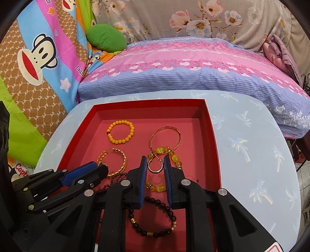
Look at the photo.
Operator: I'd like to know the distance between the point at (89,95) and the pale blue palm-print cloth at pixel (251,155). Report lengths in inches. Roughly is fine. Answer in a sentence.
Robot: The distance from the point at (89,95) to the pale blue palm-print cloth at pixel (251,155) is 22 inches.
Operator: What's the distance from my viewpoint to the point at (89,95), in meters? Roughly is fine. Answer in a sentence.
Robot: Along the camera's viewing axis, the point at (89,95) is 0.43 meters out.
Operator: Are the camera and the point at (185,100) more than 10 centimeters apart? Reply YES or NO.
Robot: YES.
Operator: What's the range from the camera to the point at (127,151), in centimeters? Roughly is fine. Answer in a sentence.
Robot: In camera coordinates, the point at (127,151) has a depth of 21 centimeters.
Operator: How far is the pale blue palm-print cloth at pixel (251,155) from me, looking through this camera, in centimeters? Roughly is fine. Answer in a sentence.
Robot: The pale blue palm-print cloth at pixel (251,155) lies at roughly 16 centimeters from the camera.
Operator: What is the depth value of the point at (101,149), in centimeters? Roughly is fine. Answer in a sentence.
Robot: The point at (101,149) appears at a camera distance of 22 centimeters.
